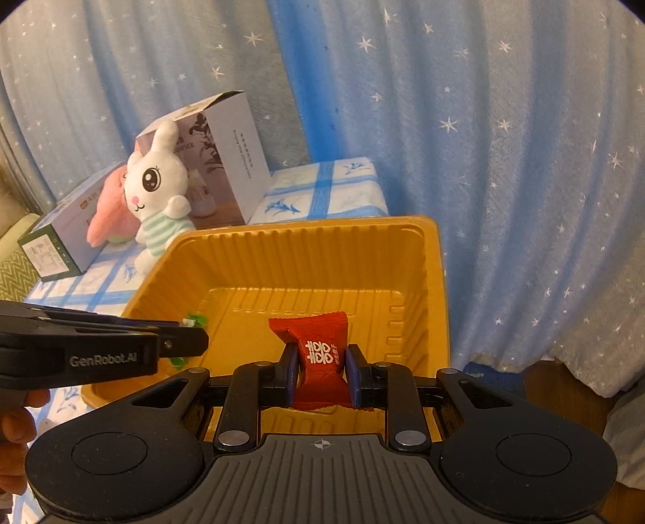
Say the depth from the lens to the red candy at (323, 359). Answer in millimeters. Roughly 132 millimetres.
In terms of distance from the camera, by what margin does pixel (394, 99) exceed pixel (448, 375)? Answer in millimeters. Roughly 352 millimetres.
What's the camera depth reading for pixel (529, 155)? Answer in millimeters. Roughly 385 millimetres.
